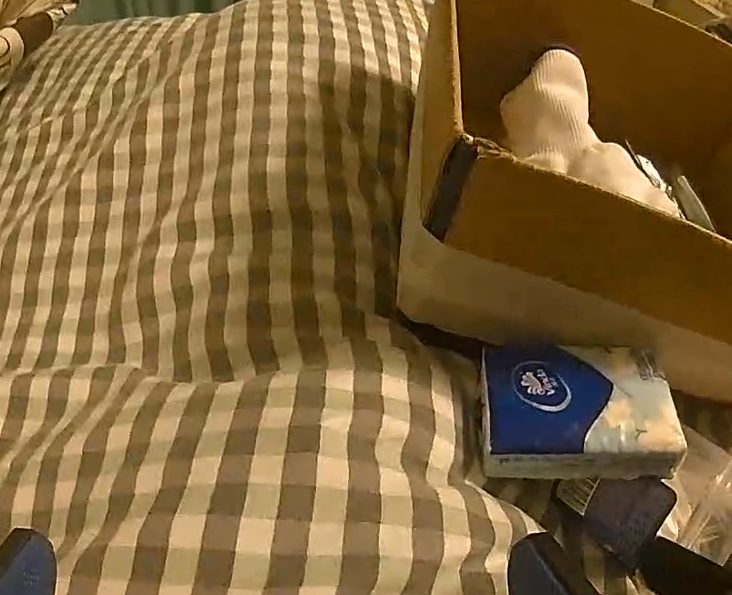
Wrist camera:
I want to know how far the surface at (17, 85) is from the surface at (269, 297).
364 mm.
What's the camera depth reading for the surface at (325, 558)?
132 mm.
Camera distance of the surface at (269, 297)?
223 mm.
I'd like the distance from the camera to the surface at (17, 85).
397 mm.
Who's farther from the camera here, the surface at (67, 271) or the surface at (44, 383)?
The surface at (67, 271).
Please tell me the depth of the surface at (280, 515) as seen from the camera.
140 mm.
